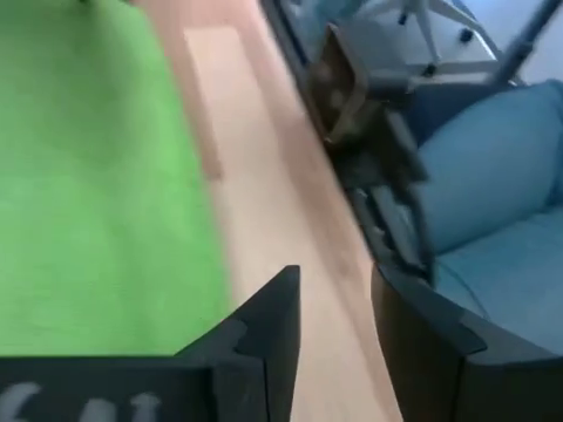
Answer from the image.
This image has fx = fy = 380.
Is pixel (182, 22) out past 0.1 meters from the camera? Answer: yes
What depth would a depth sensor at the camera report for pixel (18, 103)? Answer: 0.186 meters
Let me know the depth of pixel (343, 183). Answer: 0.201 meters
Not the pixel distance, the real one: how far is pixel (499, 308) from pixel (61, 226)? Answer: 0.443 meters
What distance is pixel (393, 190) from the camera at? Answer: 0.178 meters
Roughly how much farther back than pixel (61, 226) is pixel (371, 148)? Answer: 0.025 meters
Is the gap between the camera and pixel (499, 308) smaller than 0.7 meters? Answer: yes
